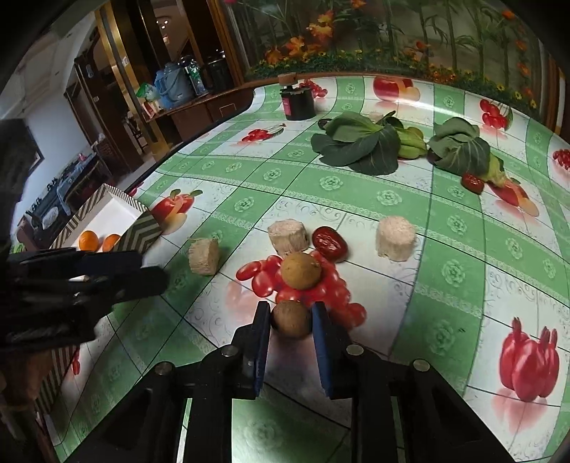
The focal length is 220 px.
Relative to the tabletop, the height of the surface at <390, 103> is 0.02 meters.
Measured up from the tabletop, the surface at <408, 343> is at 0.00 meters.
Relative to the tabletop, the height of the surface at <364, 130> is 0.03 meters.
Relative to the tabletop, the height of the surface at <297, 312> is 0.02 meters.
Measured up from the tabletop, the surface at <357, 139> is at 0.02 meters.
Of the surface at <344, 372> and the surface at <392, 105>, the surface at <344, 372> is higher.
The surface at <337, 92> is 0.03 meters above the tabletop.
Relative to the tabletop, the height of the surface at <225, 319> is 0.00 meters.
